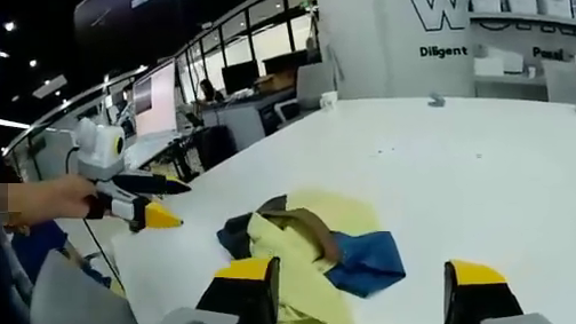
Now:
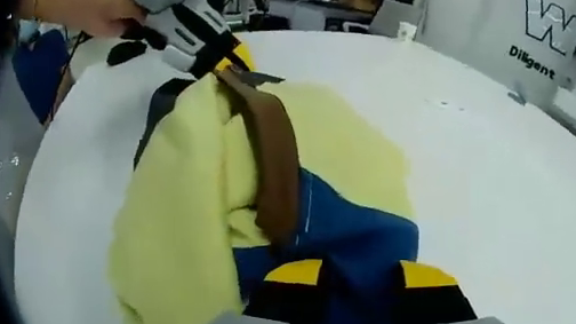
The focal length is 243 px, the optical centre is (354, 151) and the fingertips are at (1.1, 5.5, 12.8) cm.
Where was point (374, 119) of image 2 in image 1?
[342, 190]
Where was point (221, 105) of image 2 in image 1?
[274, 225]
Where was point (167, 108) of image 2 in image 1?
[244, 238]
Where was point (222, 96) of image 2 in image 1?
[271, 221]
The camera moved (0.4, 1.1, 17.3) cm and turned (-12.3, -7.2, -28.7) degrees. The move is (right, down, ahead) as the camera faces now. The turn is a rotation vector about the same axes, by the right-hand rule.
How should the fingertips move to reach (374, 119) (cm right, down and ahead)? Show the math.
Match in image 1: (342, 190)
Lens distortion: too large to triangulate
Depth by eye ≈ 27.7 cm
Right of the camera = (x − centre x) × depth / focal length = (374 − 354) × 27.7 / 243 = 2.3 cm
Down from the camera = (y − centre y) × depth / focal length = (119 − 151) × 27.7 / 243 = -3.6 cm
From the fingertips = (right, down, depth) − fingertips = (2.3, -3.6, 27.7) − (1.1, 5.5, 12.8) = (1.2, -9.1, 14.9) cm
Between the fingers? no
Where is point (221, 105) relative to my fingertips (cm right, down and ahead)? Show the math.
Match in image 1: (274, 225)
Lens distortion: large, but it mostly cancels out here
Without the rotation = (274, 225) rotated by (12.3, 7.2, 28.7) degrees = (296, 134)
Disparity in x = 296 − 221 = 75 px
Pixels from centre = 296 − 354 = -58 px
Depth = (focal length × move right − pixels from centre × move ahead) / disparity = (243 × 0.4 − (-58) × 17.3) / 75 = (97.2 − (-1003.4)) / 75 = 1100.6 / 75 = 14.7 cm
Right of the camera ≈ -9.2 cm
Down from the camera ≈ -3.1 cm
From the fingertips = (right, down, depth) − fingertips = (-9.2, -3.1, 14.7) − (1.1, 5.5, 12.8) = (-10.3, -8.6, 1.9) cm
Between the fingers? no
